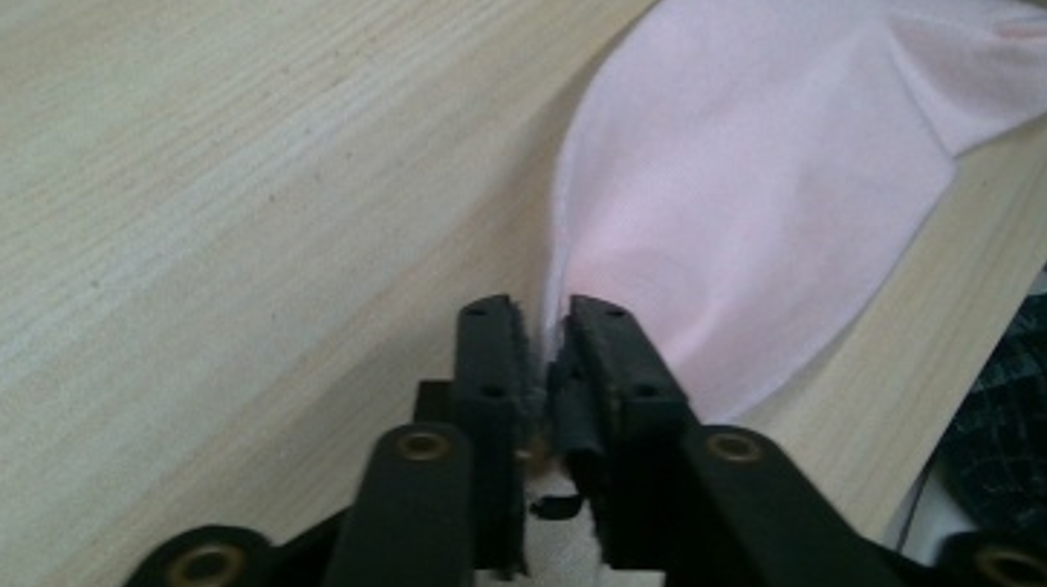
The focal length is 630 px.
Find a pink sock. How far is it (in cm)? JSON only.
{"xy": [791, 99], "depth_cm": 14.0}
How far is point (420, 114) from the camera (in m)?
0.133
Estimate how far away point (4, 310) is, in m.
0.106
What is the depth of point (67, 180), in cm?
11.3
